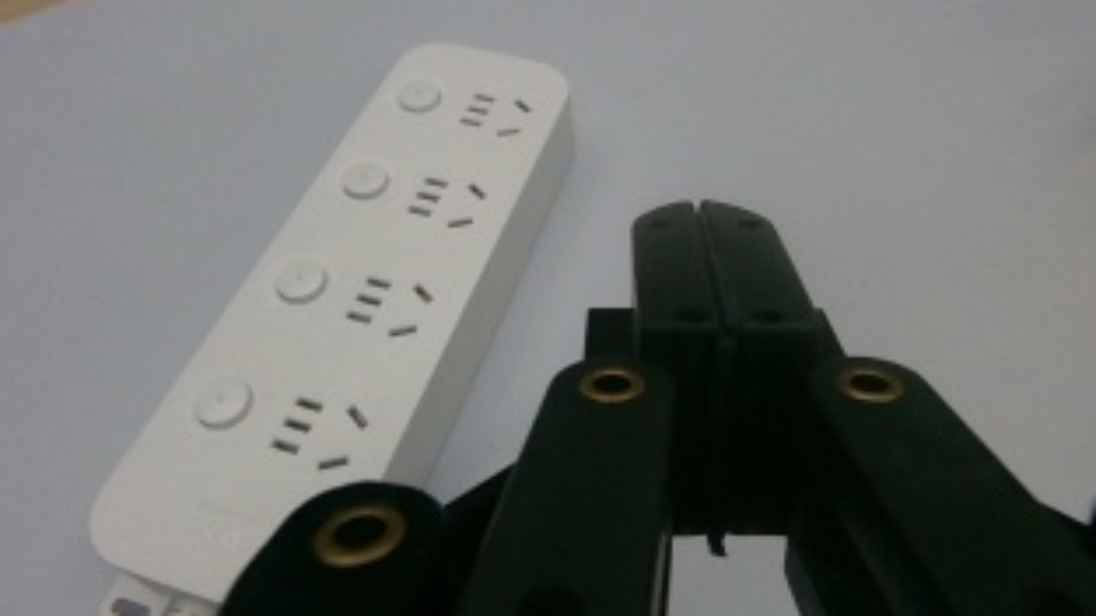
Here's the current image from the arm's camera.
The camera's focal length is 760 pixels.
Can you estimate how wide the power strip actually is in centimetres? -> 7.7cm
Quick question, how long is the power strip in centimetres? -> 20.2cm
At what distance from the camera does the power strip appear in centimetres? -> 21.3cm
